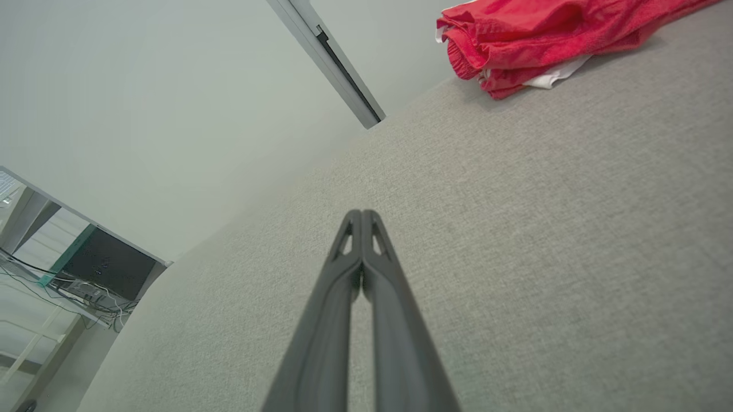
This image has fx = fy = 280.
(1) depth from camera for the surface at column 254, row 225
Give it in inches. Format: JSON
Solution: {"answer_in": 17.8}
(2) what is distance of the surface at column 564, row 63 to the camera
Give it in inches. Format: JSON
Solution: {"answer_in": 9.5}
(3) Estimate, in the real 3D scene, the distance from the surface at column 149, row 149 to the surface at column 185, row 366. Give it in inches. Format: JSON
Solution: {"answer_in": 28.3}
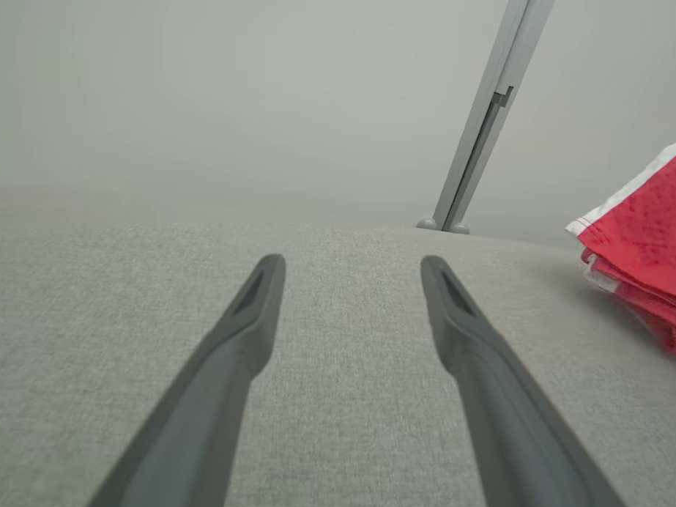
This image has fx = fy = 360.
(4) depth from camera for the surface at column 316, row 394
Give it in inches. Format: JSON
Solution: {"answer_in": 7.8}
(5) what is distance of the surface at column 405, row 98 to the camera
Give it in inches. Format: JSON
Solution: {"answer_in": 22.9}
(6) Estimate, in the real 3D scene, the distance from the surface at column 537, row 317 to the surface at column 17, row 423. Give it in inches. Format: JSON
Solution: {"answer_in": 12.9}
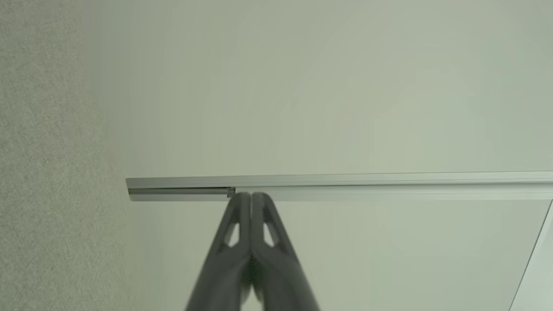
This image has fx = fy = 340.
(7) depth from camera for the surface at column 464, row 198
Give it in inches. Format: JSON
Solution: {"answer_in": 32.4}
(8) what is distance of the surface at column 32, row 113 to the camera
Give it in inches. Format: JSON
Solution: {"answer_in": 9.3}
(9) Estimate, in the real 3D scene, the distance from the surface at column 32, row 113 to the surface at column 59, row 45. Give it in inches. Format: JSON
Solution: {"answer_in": 3.2}
